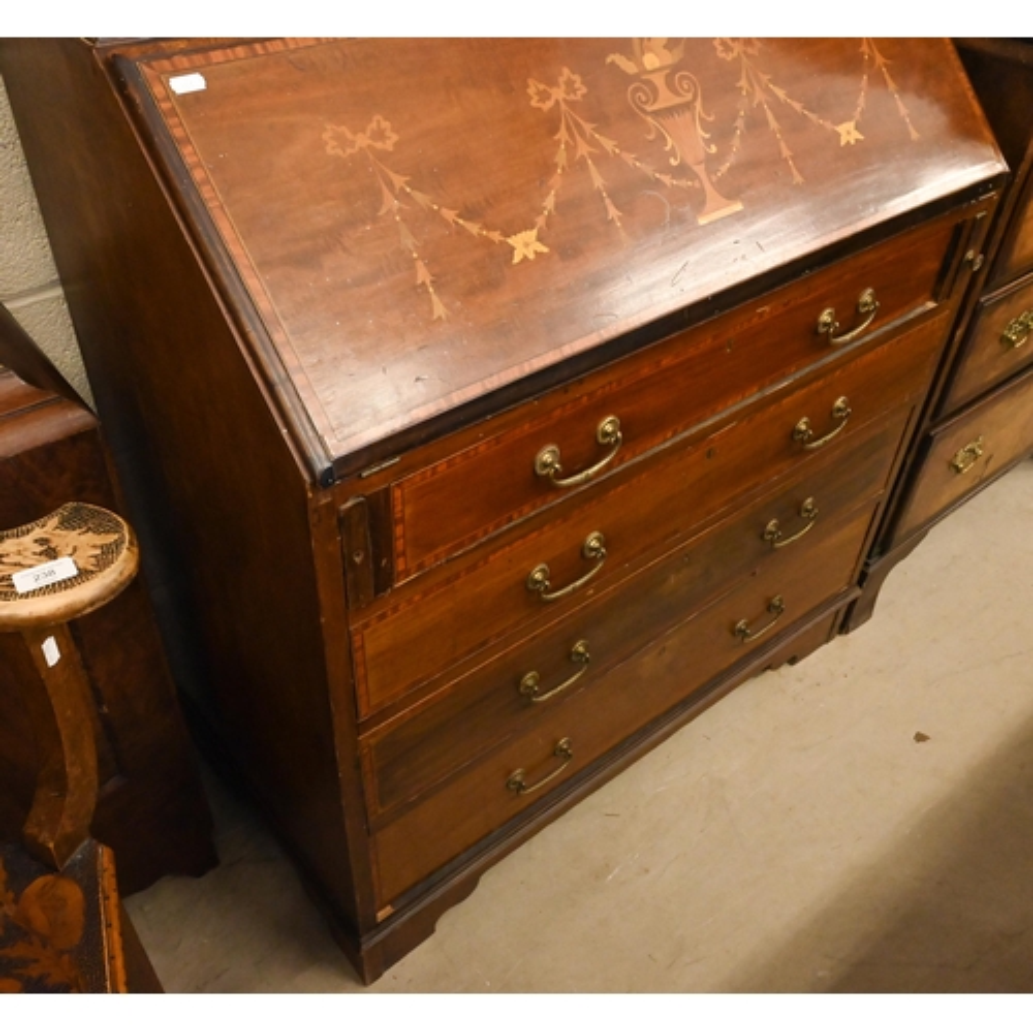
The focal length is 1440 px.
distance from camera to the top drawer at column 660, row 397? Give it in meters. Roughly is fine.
1.5 metres
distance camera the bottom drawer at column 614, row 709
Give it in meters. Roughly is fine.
1.9 metres
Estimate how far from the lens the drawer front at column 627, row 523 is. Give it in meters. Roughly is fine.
1.6 metres
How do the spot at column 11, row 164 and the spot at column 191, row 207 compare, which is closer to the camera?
The spot at column 191, row 207
